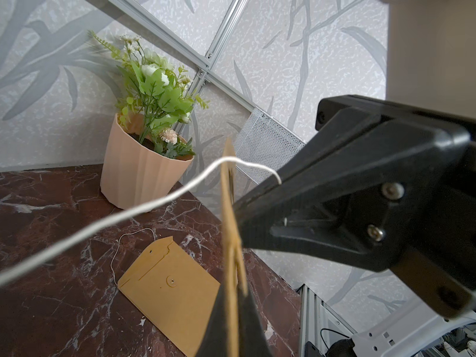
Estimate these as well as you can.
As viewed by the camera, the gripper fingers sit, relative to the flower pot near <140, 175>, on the right.
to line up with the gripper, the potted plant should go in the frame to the right.
